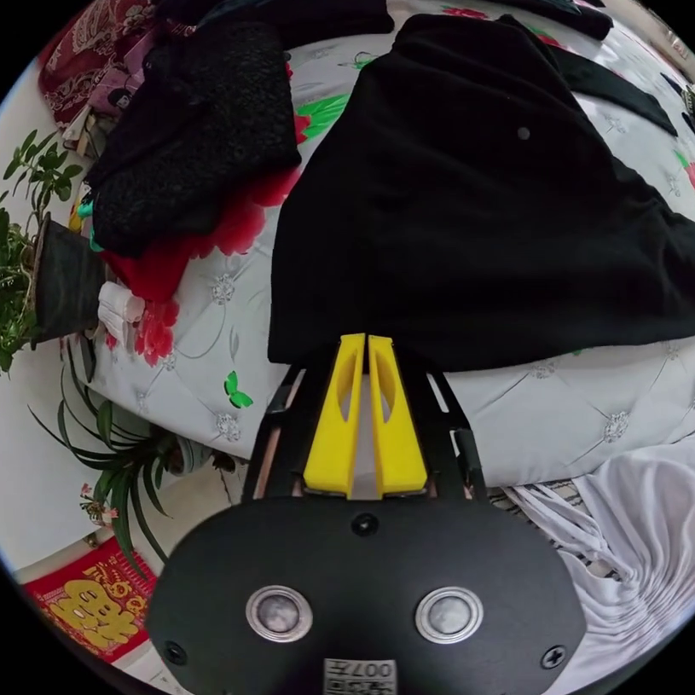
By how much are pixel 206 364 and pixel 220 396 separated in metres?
0.04

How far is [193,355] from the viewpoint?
0.928 feet

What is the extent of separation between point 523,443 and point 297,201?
33.5 centimetres

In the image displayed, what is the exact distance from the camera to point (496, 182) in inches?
6.45

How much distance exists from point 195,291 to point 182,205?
120 millimetres

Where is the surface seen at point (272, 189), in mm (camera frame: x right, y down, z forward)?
(-91, -180, 236)

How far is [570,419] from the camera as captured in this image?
0.534ft

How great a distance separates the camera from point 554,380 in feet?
0.55

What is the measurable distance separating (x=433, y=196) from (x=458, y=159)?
0.05 meters

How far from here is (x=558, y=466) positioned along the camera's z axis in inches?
6.85

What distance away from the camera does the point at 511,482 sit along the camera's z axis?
19.5 cm

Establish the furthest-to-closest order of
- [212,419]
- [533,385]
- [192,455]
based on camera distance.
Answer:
1. [192,455]
2. [212,419]
3. [533,385]

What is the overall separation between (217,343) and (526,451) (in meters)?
0.35

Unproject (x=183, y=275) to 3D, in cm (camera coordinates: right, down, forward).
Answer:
(-23.2, -9.6, 28.7)

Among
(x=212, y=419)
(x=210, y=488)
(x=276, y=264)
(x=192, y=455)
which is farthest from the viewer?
(x=210, y=488)

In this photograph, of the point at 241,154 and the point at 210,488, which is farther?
the point at 210,488

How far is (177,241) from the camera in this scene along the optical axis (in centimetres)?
26.7

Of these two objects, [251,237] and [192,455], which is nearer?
[251,237]

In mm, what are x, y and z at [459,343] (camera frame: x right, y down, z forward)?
(93, -3, 186)

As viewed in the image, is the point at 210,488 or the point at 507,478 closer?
the point at 507,478

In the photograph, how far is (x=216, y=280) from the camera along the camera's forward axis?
0.27 meters

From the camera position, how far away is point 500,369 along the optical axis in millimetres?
183

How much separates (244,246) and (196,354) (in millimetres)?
148
